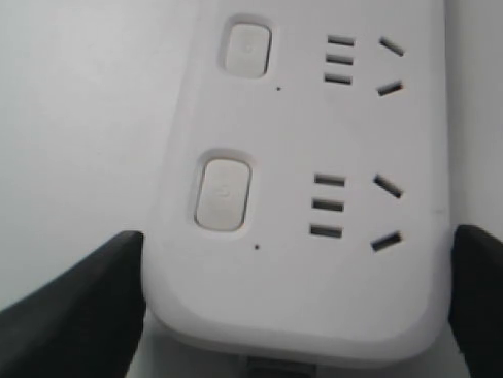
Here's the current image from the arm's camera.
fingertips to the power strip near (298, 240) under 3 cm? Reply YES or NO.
YES

